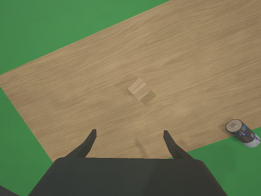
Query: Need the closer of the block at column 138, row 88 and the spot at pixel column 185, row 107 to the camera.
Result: block at column 138, row 88
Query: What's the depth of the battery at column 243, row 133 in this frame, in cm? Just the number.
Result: 26.7
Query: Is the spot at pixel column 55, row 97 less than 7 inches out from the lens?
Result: no
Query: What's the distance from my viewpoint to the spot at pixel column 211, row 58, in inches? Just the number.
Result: 10.1
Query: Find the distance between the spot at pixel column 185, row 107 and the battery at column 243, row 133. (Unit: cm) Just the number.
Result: 12.2
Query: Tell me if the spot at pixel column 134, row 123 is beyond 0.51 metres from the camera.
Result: no
